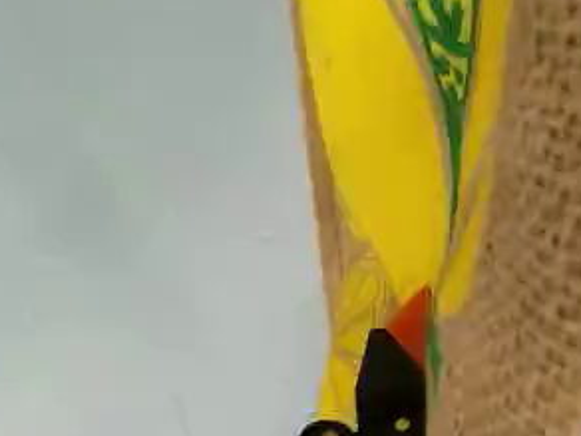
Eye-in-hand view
Measured from the camera, the point at [116, 146] is 778 millimeters away.
Looking through the camera, the point at [112, 273] is about 808 millimeters away.
A straight line from the point at [116, 146] to the point at [10, 50] would be 190 millimeters long.
Seen from the camera, the point at [305, 239] lies at a depth of 714 millimeters.
Measured in 3D, the distance from the point at [58, 218] to the point at [112, 349] is 209 millimeters.
The camera's distance to the point at [56, 419] comes out to 871 millimeters.
